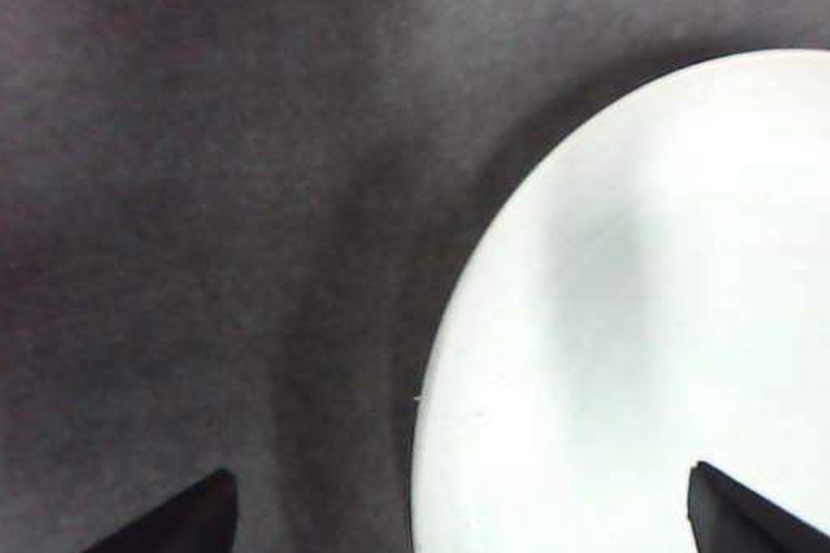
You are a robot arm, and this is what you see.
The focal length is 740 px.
**How far must the end effector travel sideways and vertically to aim directly at the white plate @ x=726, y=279?**
Just 0.069 meters right and 0.009 meters up.

**If we only count the gripper's forward direction, how far is the white plate from the fingertips?**
The white plate: 0.083 meters.

